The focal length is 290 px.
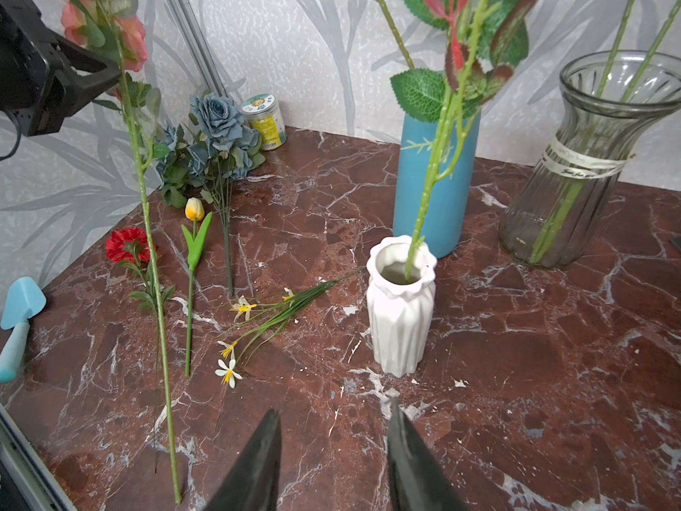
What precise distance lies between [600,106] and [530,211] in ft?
0.445

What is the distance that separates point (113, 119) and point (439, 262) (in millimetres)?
717

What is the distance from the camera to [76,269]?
0.538m

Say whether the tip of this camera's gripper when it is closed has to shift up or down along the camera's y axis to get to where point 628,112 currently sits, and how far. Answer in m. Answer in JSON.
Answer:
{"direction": "up", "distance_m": 0.159}

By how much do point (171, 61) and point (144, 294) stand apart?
0.540m

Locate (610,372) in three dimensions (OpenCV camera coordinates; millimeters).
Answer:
(296, 120, 322)

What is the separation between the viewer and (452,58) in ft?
0.510

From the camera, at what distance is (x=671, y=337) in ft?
1.096

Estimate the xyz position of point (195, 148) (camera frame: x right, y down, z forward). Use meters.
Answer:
(-0.293, -0.200, 0.569)

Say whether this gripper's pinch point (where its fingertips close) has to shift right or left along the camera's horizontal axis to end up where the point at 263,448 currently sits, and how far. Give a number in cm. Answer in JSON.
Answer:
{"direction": "left", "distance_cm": 1.8}

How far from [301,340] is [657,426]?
384mm

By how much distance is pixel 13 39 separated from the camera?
0.231 metres

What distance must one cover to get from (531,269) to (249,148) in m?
0.563

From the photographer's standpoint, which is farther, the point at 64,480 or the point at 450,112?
the point at 64,480

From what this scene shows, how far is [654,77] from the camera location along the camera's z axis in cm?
27.3

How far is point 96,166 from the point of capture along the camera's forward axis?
1.971 ft

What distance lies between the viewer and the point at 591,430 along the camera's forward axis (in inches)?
11.62

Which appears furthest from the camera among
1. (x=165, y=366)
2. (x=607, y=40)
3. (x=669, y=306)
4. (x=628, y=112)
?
(x=607, y=40)

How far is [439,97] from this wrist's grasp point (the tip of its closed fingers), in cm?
18.1

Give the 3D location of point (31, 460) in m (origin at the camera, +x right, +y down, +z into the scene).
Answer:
(-0.390, 0.241, 0.347)

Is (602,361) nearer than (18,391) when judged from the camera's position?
Yes

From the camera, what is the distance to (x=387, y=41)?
0.520 metres

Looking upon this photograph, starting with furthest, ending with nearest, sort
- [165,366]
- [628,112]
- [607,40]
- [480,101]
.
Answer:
[607,40] > [165,366] > [628,112] > [480,101]

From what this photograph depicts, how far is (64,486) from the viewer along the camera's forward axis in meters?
0.326

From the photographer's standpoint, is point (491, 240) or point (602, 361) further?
point (491, 240)

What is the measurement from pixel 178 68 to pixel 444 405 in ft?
2.808

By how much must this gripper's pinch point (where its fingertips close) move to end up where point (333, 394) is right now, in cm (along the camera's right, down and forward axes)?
(-0.7, 10.6, 25.1)
